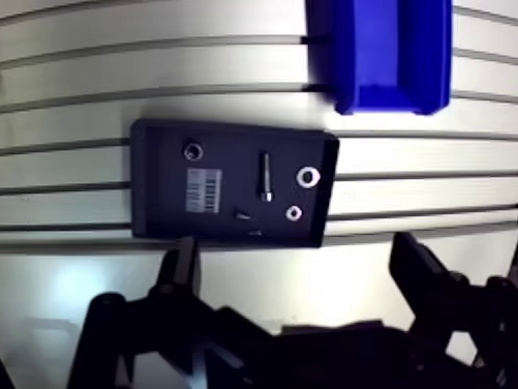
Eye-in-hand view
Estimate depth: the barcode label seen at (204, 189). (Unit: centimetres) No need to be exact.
~43 cm
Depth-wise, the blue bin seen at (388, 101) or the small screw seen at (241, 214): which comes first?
The blue bin
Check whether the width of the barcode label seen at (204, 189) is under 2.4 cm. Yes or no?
No
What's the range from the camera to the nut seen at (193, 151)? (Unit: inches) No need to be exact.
~16 in
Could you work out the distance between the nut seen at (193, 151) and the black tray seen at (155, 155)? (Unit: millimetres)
~41 mm
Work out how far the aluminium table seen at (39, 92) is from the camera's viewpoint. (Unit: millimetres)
~387 mm
